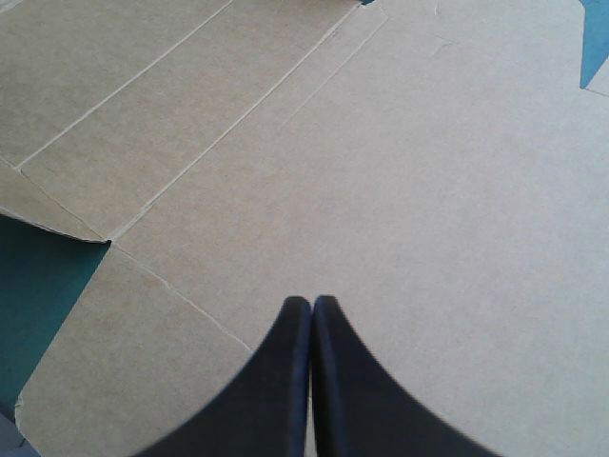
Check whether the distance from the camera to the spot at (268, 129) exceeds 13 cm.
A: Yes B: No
A: Yes

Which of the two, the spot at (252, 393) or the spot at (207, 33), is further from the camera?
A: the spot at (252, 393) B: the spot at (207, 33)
B: the spot at (207, 33)

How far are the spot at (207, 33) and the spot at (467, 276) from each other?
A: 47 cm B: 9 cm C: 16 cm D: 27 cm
D: 27 cm

